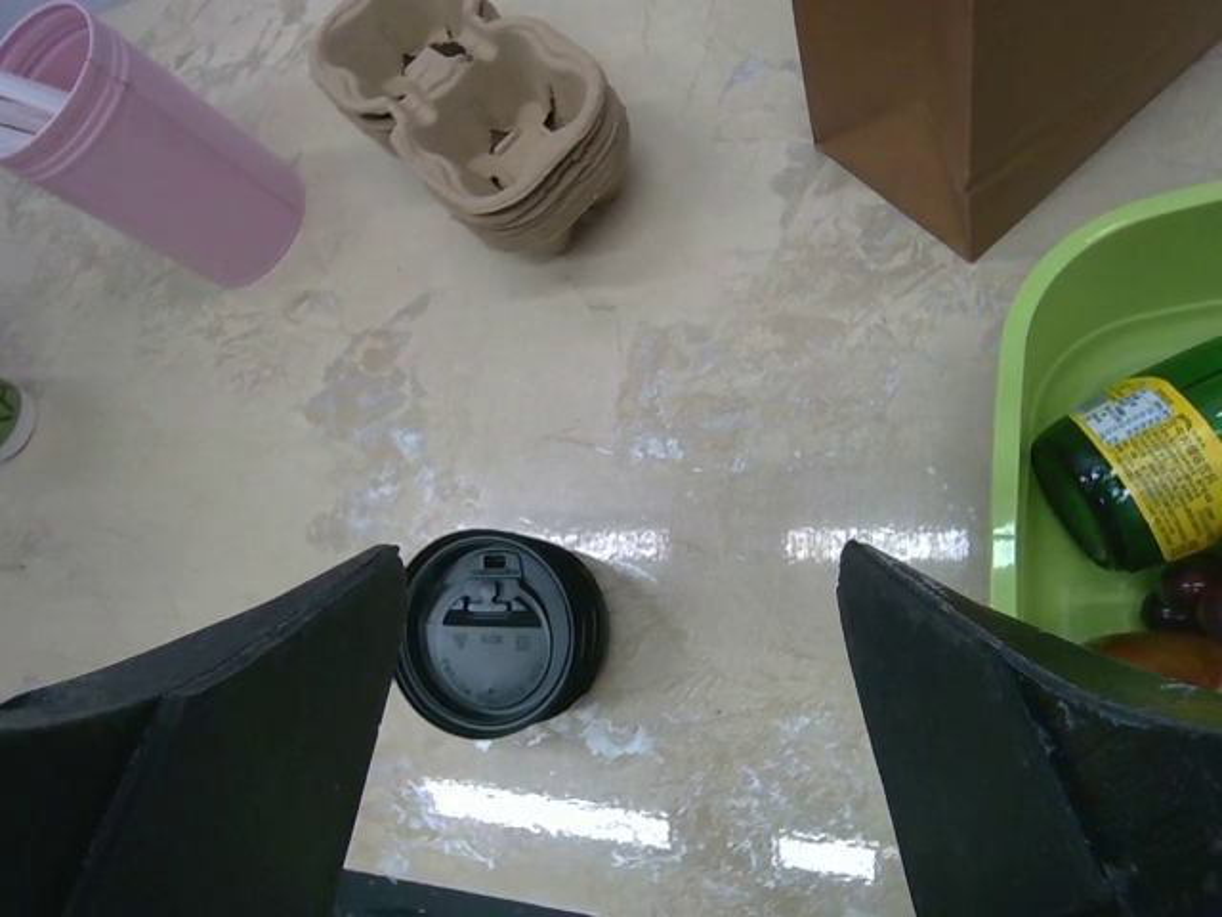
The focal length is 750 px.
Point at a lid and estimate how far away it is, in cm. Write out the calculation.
Location: (501, 633)
Edges: (491, 739), (516, 536)
Apparent span = √((516 - 491)² + (739 - 536)²) = 205 px
True span ≈ 9.0 cm
Distance from the camera = focal length × true span / apparent span = 750 × 9.0 / 205 = 32.9 cm
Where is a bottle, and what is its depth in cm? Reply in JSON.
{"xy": [1137, 469], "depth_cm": 25.5}
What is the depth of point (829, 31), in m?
0.310
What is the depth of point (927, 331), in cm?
35.9
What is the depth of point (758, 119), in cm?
42.2
